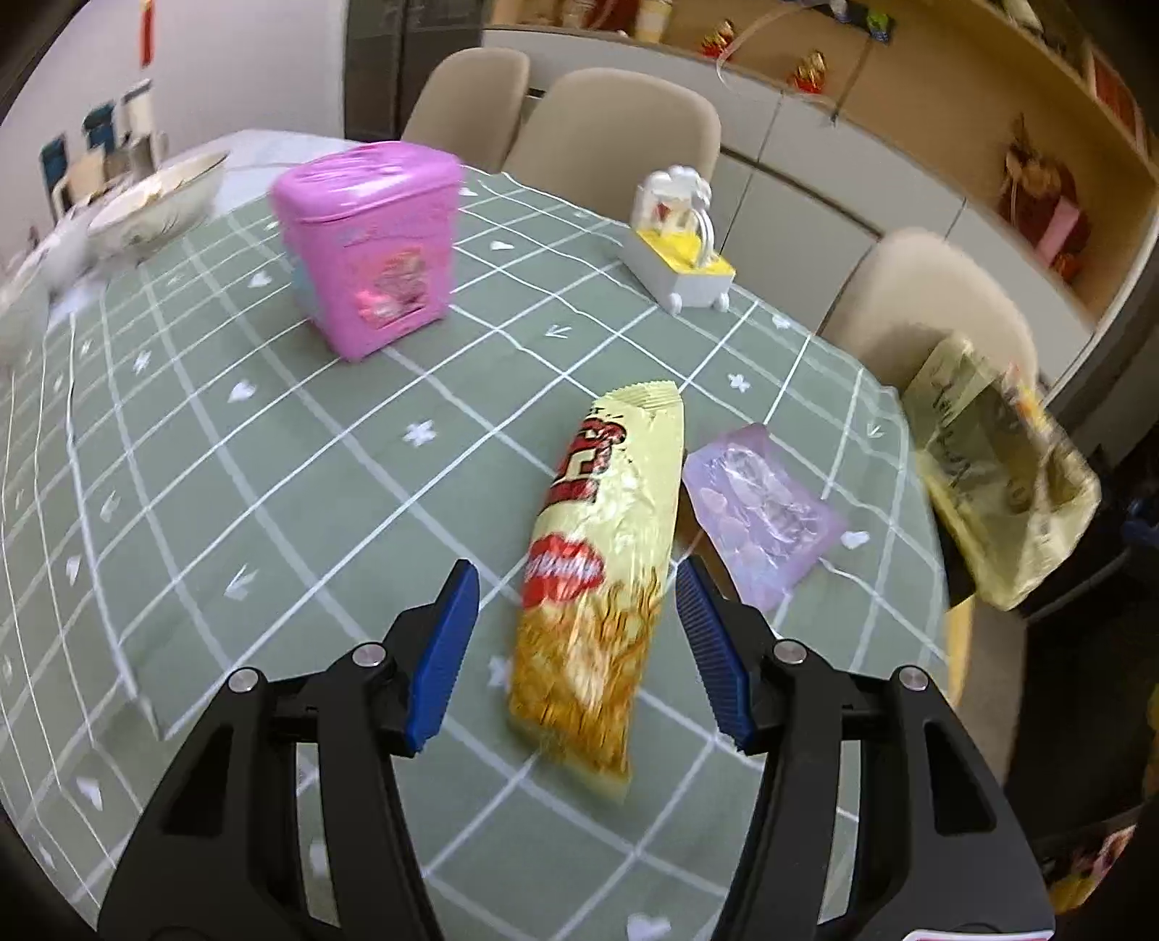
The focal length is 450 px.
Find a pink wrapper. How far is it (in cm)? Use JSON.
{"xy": [770, 530], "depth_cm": 18.4}
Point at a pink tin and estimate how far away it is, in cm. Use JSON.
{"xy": [368, 217], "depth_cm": 14.1}
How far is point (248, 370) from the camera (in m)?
0.185
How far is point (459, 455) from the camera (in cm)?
18.0
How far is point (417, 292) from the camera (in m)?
0.195
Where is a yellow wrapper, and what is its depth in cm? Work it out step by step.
Location: (601, 537)
Edges: (527, 563), (662, 588)
Apparent span = √((662 - 527)² + (588 - 563)²) = 137 px
True span ≈ 4.4 cm
Depth = focal length · true span / apparent span = 450 · 4.4 / 137 = 14.5 cm
